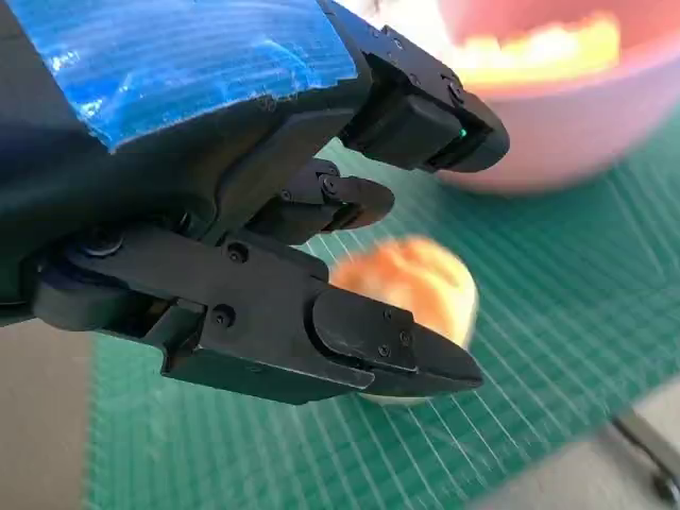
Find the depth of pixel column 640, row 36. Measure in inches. ~10.0 inches.
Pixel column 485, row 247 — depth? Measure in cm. ~23.7 centimeters.
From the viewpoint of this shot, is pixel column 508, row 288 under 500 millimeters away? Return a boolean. True
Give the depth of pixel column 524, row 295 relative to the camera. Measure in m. ~0.208 meters.
